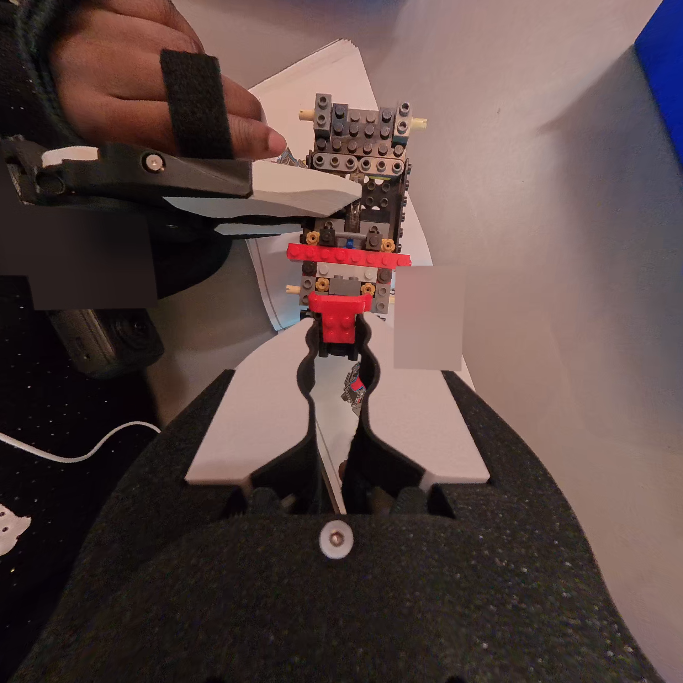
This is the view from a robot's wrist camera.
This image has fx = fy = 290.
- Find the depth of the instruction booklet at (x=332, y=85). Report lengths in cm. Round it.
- about 22 centimetres
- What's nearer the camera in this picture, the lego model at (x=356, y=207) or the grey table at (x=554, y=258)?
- the lego model
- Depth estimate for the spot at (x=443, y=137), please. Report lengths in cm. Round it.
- about 21 centimetres
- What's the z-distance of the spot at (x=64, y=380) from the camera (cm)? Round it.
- about 19 centimetres
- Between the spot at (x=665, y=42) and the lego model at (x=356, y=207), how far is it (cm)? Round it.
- about 21 centimetres
